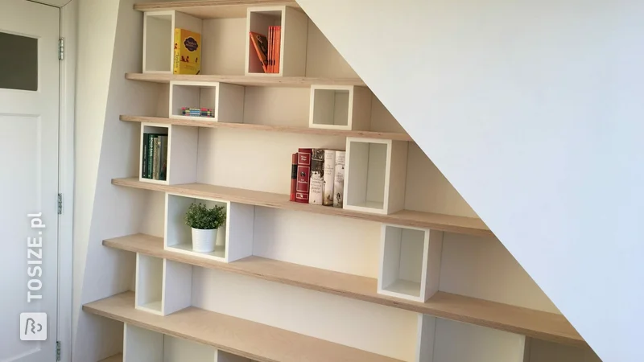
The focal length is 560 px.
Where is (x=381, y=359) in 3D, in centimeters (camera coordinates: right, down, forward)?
(28, 85, 268)

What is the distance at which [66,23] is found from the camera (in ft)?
10.1

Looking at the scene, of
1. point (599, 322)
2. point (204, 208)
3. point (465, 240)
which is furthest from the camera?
point (204, 208)

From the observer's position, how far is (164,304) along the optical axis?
10.1 feet

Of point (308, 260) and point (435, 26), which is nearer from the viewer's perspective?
point (435, 26)

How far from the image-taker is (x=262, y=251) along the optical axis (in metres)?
3.03

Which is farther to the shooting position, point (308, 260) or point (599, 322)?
point (308, 260)

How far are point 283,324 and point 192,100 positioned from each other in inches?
51.9

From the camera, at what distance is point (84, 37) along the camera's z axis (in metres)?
3.13

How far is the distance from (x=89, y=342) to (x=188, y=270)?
73 cm

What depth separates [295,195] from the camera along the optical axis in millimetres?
2688

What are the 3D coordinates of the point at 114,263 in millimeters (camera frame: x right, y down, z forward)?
(-1227, 488, 3334)

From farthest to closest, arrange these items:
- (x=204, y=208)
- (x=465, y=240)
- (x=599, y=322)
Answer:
(x=204, y=208) → (x=465, y=240) → (x=599, y=322)

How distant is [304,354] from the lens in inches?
106

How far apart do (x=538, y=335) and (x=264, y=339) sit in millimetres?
1329

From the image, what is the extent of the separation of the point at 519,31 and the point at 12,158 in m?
2.56

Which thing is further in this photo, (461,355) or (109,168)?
(109,168)

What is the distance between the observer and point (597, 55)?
56.4 inches

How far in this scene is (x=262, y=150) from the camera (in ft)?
9.79

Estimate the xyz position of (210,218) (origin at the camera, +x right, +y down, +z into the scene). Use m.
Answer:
(-0.59, 0.20, 2.96)

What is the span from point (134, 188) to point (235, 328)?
3.48 feet

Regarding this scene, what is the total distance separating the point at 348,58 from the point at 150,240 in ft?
6.38

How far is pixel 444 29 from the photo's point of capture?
1.65m
